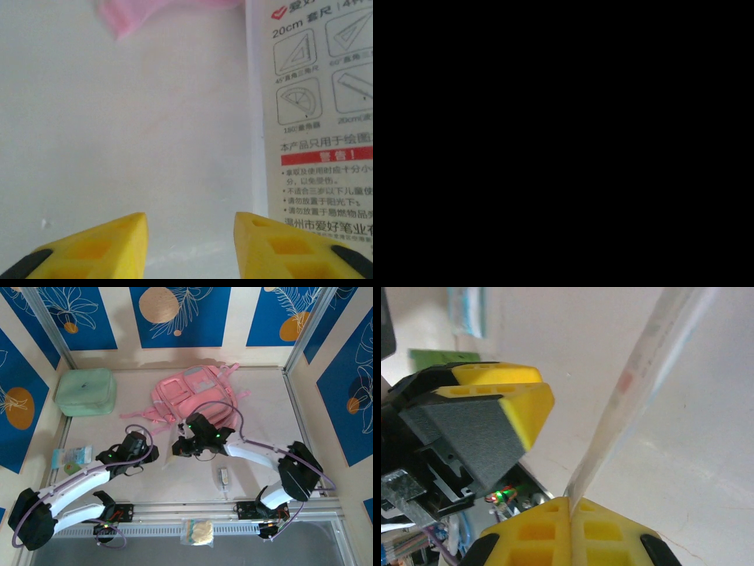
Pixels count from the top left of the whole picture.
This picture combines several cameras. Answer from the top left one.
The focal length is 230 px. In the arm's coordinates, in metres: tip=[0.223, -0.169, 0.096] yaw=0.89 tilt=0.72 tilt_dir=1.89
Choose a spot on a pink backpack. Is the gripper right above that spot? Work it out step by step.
Pink backpack: pixel (146, 11)
Going straight down, the gripper lands at: (144, 198)
Error right in the image: about -0.002 m
Error up in the image: about 0.141 m
Image right, in the arm's axes = (cos(yaw), sin(yaw)) = (cos(0.89), sin(0.89)) = (0.629, 0.777)
Image up, in the arm's axes = (-sin(yaw), cos(yaw)) = (-0.777, 0.629)
Move = error right * image right + error up * image up = -0.002 * (0.629, 0.777) + 0.141 * (-0.777, 0.629) = (-0.111, 0.087) m
Target = tip + move = (0.223, -0.169) + (-0.111, 0.087) = (0.112, -0.082) m
Distance to move = sqrt((-0.111)^2 + 0.087^2) = 0.141 m
Lined up (within 0.02 m)? 0.141 >= 0.02, so no
